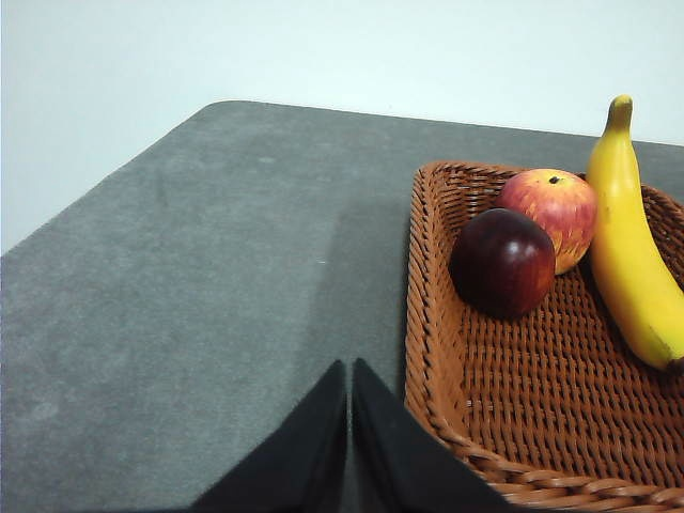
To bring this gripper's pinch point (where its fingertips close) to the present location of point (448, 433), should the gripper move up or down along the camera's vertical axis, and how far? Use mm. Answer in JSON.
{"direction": "down", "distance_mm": 33}

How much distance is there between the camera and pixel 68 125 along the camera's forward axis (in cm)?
74.1

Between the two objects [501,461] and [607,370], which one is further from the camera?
[607,370]

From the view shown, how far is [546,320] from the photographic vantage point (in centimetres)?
31.6

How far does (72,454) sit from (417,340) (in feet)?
0.532

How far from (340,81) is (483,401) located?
53.7 cm

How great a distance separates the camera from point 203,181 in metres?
0.464

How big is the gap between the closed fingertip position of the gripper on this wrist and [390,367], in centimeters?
15.8

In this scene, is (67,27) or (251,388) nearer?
(251,388)

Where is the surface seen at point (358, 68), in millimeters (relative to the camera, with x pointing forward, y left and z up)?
(667, -12, 258)

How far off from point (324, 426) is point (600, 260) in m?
0.304

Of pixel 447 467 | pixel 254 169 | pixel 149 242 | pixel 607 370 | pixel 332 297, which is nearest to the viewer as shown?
pixel 447 467

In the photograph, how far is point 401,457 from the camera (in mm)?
78

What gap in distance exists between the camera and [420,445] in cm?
8.1

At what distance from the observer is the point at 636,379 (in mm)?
278

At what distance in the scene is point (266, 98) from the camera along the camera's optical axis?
2.283 ft

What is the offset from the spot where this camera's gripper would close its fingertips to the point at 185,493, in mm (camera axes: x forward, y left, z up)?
(84, 71, -71)

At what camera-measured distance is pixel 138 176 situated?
458 mm

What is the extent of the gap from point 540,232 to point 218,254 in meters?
0.223

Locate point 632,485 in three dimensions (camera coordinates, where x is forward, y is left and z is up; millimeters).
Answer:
(163, -95, -77)

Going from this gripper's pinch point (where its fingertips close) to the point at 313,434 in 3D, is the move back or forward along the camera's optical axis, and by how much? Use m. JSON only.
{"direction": "back", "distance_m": 0.038}

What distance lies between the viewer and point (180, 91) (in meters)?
0.700

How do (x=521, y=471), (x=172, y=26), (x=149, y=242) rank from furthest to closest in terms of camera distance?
(x=172, y=26), (x=149, y=242), (x=521, y=471)

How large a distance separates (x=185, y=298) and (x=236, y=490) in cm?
26.0

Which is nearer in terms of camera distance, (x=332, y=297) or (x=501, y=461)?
(x=501, y=461)

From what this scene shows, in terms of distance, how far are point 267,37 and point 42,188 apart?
45.3 centimetres

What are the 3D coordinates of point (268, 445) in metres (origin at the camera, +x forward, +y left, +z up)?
(0.083, 0.014, -0.032)
